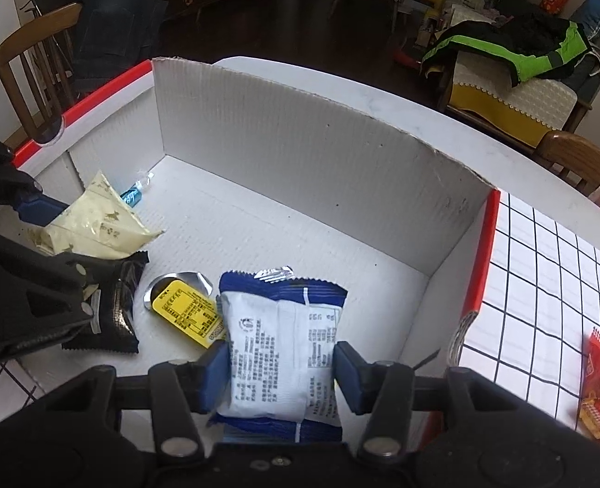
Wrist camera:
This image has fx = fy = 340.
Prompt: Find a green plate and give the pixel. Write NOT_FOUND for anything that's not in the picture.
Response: NOT_FOUND

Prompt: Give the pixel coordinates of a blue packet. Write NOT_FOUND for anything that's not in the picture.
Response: (285,346)

